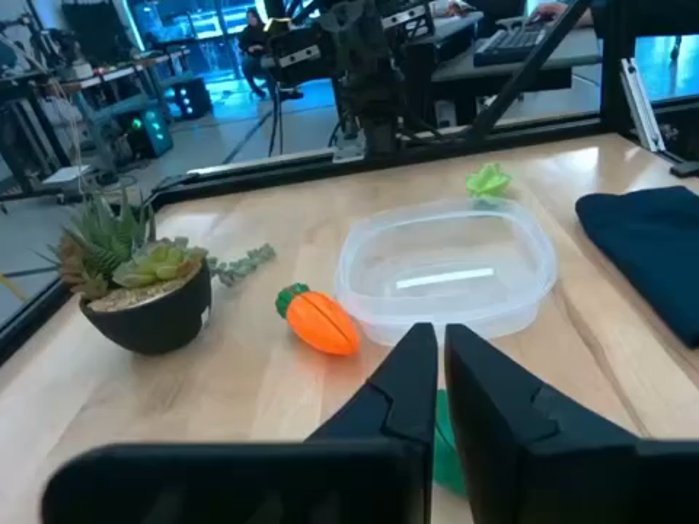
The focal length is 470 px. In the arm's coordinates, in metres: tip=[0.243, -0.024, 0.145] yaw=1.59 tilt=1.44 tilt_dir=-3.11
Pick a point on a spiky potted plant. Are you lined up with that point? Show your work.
Spiky potted plant: pixel (139, 275)
Spot straight below the gripper: below the picture
Error right in the picture ≈ -0.231 m
Error up in the picture ≈ 0.239 m
Picture right, in the arm's axes = (cos(yaw), sin(yaw)) = (cos(1.59), sin(1.59)) = (-0.019, 1.000)
Picture up, in the arm's axes = (-sin(yaw), cos(yaw)) = (-1.000, -0.019)
Move = error right · picture right + error up · picture up = -0.231 · (-0.019, 1.000) + 0.239 · (-1.000, -0.019) = (-0.235, -0.236) m
Target = tip + move = (0.243, -0.024) + (-0.235, -0.236) = (0.008, -0.260) m
Distance to move = √((-0.235)² + (-0.236)²) = 0.333 m
Lined up (within 0.02 m)? 0.333 ≥ 0.02, so no
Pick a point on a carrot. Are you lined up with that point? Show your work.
Carrot: pixel (313, 313)
Spot straight below the gripper: below the picture
Error right in the picture ≈ -0.093 m
Error up in the picture ≈ 0.213 m
Picture right, in the arm's axes = (cos(yaw), sin(yaw)) = (cos(1.59), sin(1.59)) = (-0.019, 1.000)
Picture up, in the arm's axes = (-sin(yaw), cos(yaw)) = (-1.000, -0.019)
Move = error right · picture right + error up · picture up = -0.093 · (-0.019, 1.000) + 0.213 · (-1.000, -0.019) = (-0.211, -0.097) m
Target = tip + move = (0.243, -0.024) + (-0.211, -0.097) = (0.032, -0.121) m
Distance to move = √((-0.211)² + (-0.097)²) = 0.232 m
Lined up (within 0.02 m)? 0.232 ≥ 0.02, so no
